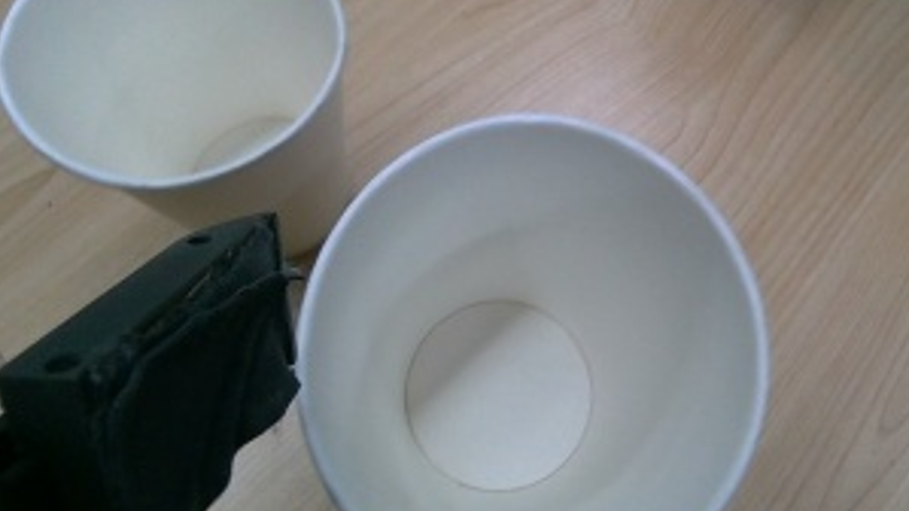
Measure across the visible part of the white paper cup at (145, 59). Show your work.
Physical size ≈ 7.6 cm
Edge pixels: (1, 29), (337, 101)
Apparent size = √((337 - 1)² + (101 - 29)²) = 344 px
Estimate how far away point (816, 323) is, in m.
0.25
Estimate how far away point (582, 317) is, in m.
0.21
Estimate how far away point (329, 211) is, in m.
0.21
